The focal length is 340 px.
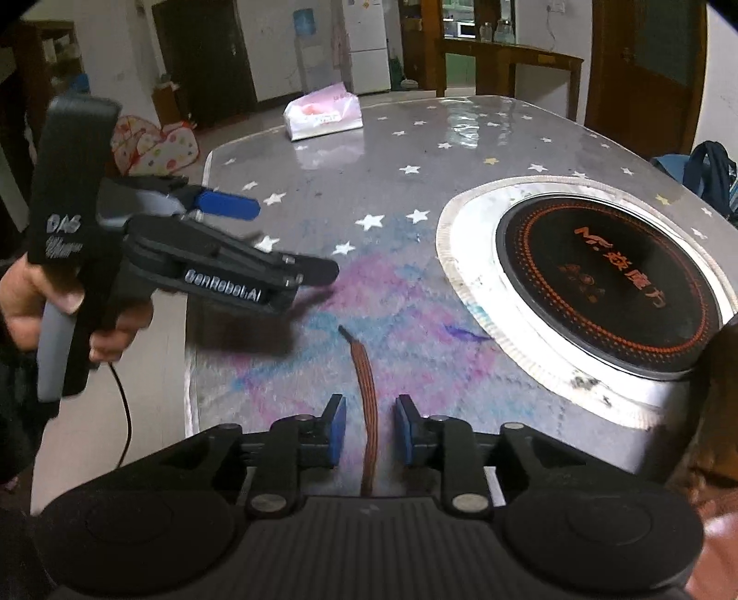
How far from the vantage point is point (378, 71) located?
338.4 cm

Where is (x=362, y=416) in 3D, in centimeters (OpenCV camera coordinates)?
(-0.4, 5.2, 18.0)

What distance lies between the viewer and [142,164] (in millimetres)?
2238

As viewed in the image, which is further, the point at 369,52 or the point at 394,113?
the point at 369,52

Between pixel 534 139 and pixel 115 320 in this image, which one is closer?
pixel 115 320

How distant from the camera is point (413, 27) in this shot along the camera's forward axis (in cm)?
315.2

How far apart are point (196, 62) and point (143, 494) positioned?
4791mm

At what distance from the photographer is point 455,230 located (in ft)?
0.946

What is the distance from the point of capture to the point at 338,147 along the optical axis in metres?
0.459

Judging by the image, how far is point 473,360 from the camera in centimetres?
19.7

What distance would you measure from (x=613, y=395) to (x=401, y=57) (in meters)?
5.000

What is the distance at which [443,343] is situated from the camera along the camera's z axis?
0.207 meters

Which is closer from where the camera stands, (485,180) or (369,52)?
(485,180)

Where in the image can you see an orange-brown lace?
[365,393]

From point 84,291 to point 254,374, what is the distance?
117mm

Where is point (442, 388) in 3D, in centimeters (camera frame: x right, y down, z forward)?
(4.1, 3.8, 18.6)

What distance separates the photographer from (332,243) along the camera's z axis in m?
0.289

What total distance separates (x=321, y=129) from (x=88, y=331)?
46.5cm
